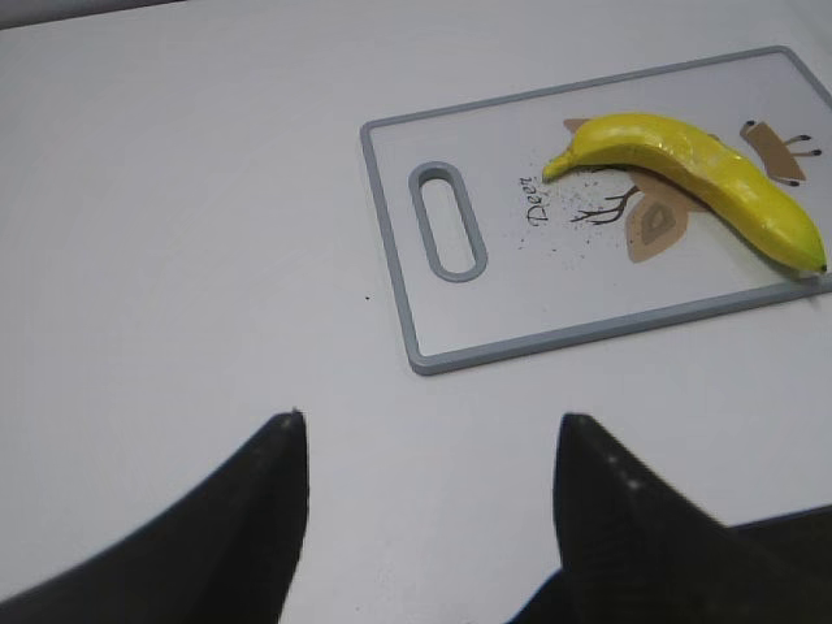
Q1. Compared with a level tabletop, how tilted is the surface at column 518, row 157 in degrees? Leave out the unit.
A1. 1

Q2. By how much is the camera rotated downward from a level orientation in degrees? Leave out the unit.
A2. 60

